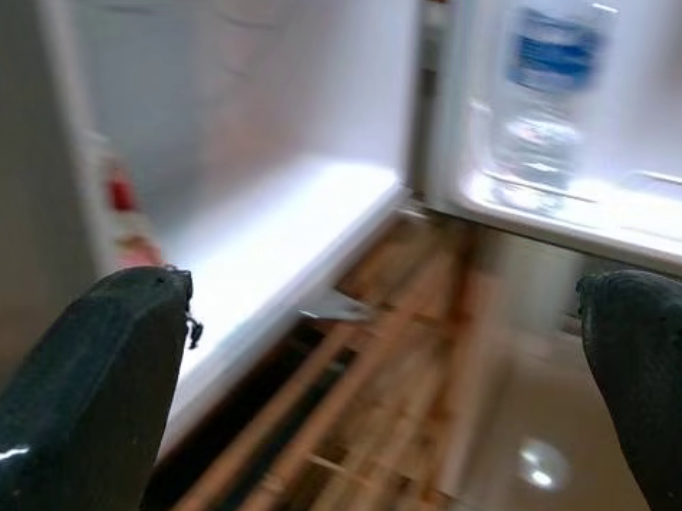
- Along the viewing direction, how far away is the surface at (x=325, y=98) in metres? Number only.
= 0.496
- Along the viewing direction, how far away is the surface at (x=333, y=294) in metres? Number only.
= 0.442
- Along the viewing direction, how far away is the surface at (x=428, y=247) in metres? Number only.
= 0.518
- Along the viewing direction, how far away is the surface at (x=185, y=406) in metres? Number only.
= 0.303
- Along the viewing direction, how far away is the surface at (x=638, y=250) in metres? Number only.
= 0.426
